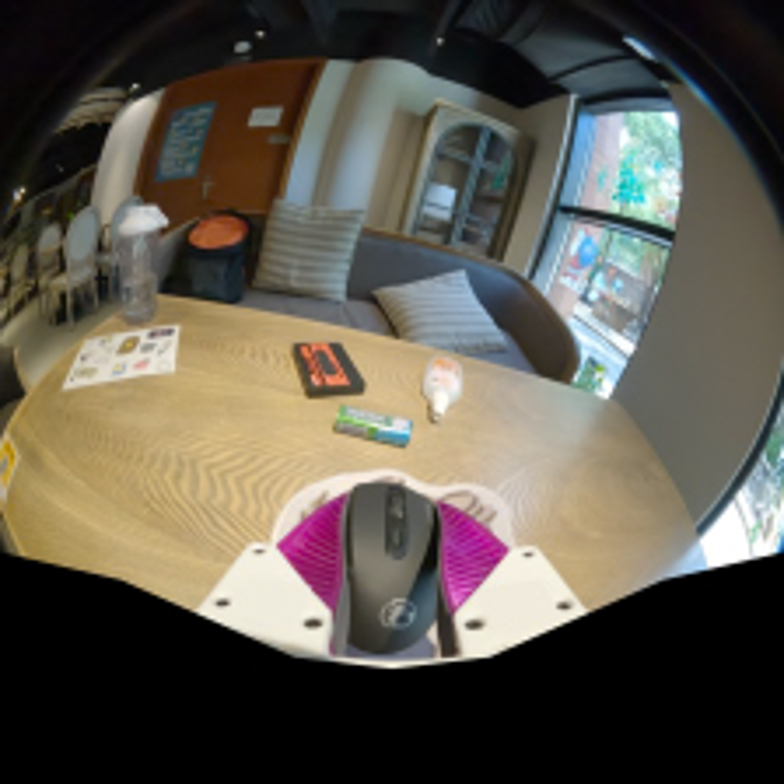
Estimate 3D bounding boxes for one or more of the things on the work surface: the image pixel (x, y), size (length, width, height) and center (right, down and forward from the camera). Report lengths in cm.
green battery pack: [348, 421]; [8.4, 2.4, 2.2]; [-2.1, 4.1, 34.7] cm

